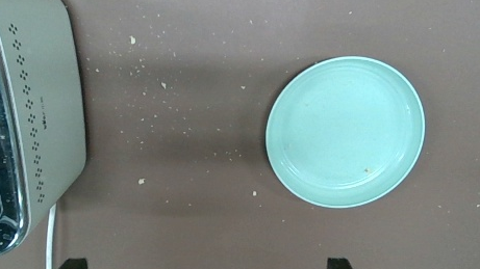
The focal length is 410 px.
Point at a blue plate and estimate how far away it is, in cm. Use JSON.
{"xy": [346, 130], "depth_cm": 51.7}
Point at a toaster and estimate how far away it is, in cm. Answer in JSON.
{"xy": [3, 29], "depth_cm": 32.3}
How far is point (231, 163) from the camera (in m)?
0.532
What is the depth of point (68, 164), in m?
0.449
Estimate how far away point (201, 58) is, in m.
0.493
